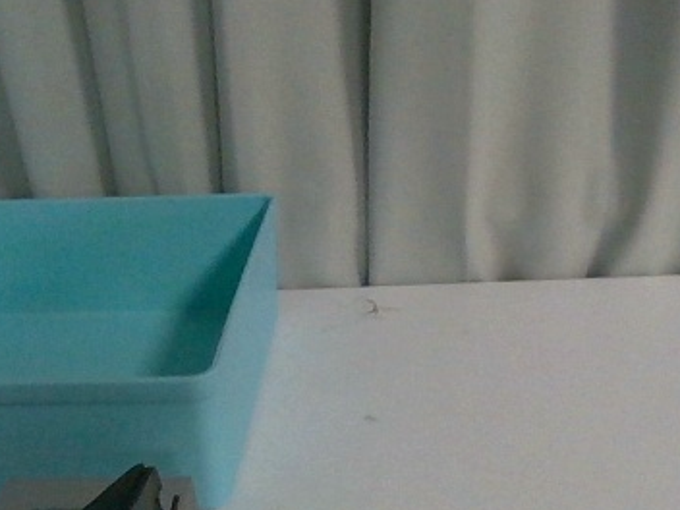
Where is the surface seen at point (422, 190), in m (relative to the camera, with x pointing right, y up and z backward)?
(0.066, 0.051, -0.621)

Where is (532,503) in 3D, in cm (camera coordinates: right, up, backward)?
(11.4, -14.7, -44.2)

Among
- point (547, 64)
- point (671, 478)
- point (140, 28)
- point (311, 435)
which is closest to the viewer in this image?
point (671, 478)

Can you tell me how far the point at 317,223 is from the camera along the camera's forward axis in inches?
25.22

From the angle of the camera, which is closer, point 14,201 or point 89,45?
point 89,45

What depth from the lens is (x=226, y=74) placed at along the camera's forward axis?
560 millimetres

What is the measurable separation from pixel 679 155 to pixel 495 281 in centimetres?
18.2

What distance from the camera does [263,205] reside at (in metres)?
0.599

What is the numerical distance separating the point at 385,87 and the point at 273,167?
4.21 inches

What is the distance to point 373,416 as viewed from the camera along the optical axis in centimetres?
52.0

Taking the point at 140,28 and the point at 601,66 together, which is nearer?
the point at 140,28

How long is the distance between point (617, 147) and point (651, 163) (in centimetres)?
3.0

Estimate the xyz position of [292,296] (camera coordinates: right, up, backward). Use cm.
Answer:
(-4.0, -3.6, -66.6)

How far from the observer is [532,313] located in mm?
623

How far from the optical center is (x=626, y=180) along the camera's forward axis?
62.6cm

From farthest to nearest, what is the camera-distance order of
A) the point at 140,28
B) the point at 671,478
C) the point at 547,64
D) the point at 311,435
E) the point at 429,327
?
the point at 429,327 → the point at 547,64 → the point at 140,28 → the point at 311,435 → the point at 671,478

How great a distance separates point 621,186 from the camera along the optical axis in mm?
631

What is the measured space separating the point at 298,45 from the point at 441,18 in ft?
0.338

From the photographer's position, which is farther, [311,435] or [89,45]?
[89,45]

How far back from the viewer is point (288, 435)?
507 mm

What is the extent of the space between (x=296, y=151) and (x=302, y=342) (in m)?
0.149

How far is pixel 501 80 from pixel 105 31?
28.5 centimetres

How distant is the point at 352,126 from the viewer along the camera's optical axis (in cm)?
60.1
